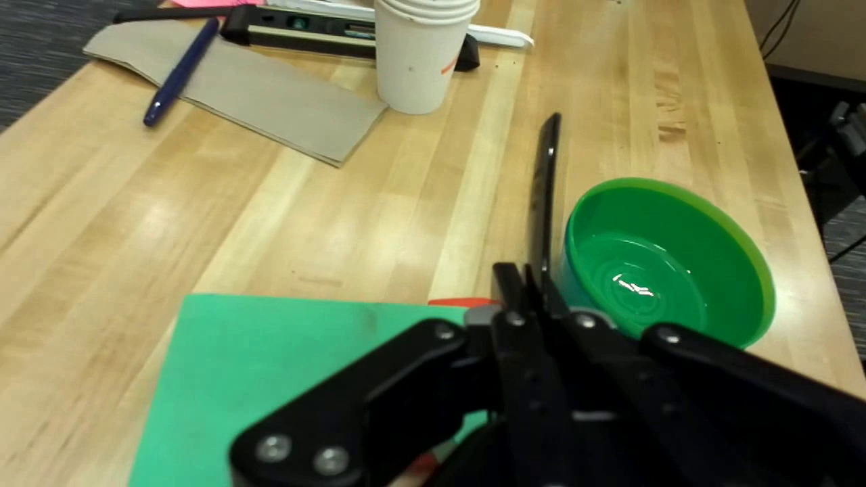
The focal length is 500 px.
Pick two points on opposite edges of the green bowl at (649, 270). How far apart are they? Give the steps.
True size ~ 12.5 cm
Edge pixels: (564, 246), (771, 278)
Size in pixels = sqrt((771 - 564)**2 + (278 - 246)**2) = 209 px
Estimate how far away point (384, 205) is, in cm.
36.2
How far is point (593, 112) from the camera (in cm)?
46.2
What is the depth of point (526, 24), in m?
0.541
